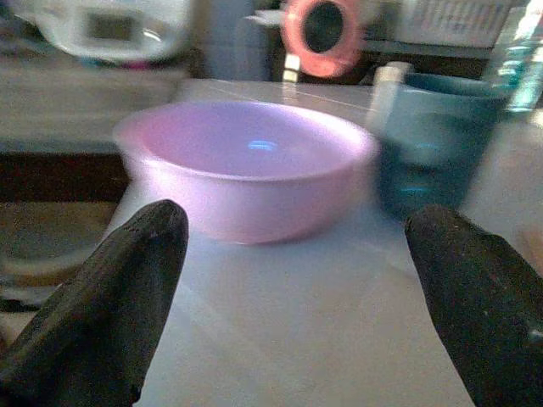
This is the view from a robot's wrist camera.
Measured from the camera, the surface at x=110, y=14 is 23.7 inches away.
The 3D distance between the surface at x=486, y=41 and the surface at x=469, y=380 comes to 30.1 inches.
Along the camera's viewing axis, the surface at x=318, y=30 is 23.5 inches out.
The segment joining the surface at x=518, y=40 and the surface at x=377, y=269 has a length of 19.9 inches.
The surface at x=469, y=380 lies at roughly 2.8 inches from the camera.
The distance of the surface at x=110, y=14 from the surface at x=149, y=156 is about 22.7 inches.
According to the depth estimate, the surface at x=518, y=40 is 19.8 inches from the camera.
